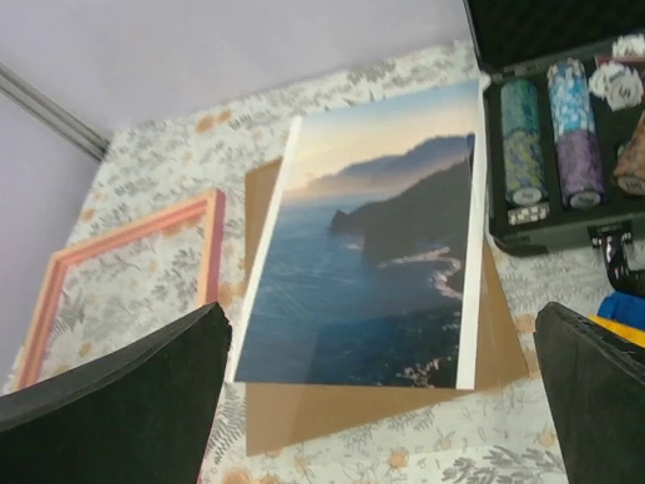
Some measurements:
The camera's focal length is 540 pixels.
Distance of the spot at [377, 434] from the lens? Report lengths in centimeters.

approximately 51.4 cm

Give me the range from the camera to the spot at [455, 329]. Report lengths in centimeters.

approximately 52.2 cm

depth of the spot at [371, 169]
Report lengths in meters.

approximately 0.687 m

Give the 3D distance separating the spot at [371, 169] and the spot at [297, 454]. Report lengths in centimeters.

approximately 34.9 cm

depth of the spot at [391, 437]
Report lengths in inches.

approximately 19.9 in

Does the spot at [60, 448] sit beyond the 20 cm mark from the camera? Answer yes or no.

no

